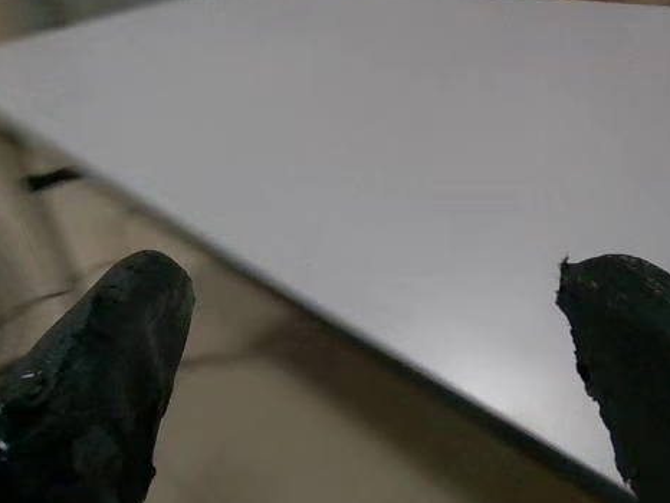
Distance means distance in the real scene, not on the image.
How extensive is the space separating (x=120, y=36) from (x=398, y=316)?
2.379 feet

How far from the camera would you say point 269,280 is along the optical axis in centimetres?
31.7

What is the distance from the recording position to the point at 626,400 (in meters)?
0.083

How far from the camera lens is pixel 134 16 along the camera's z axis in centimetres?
89.9

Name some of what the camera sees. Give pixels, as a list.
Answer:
- tabletop (456, 134)

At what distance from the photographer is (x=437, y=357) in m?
0.255

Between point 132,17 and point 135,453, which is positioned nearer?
point 135,453

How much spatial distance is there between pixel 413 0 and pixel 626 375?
2.727ft

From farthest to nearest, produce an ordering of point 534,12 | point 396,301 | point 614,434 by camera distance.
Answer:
point 534,12, point 396,301, point 614,434

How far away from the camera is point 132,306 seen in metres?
0.082

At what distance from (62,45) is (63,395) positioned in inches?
35.26

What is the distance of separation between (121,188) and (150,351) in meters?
0.364

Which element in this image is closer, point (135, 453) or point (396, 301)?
point (135, 453)

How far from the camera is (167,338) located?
3.54 inches

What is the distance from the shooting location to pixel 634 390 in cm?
8.1

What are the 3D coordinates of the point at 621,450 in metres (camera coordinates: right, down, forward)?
(0.041, 0.029, 0.084)

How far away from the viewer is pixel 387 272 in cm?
30.5

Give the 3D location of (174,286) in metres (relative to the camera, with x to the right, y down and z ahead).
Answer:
(-0.026, 0.006, 0.095)
